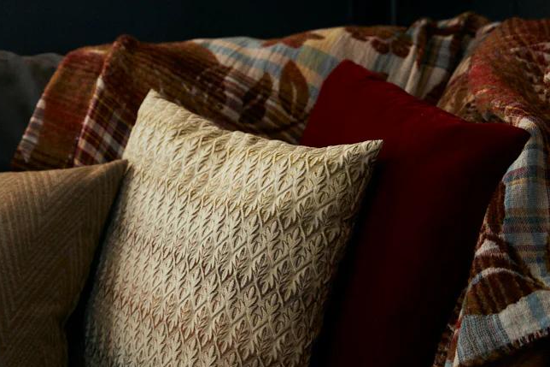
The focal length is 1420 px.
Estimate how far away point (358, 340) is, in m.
1.43
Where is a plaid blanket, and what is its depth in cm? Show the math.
Pixel: (227, 83)
Edge pixels: (35, 115), (482, 26)
Size in pixels = √((482 - 35)² + (115 - 26)²) = 456 px
Real size ≈ 57.7 cm
Distance from the camera = focal length × real size / size in pixels = 1420 × 57.7 / 456 = 179.7 cm
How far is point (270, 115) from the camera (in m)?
1.76
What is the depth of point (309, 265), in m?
1.43
